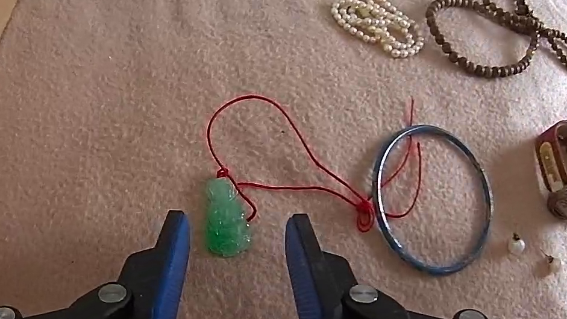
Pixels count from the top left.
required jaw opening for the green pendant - 0.6 inches
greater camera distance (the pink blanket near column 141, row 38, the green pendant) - the pink blanket
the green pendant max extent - 1.2 inches
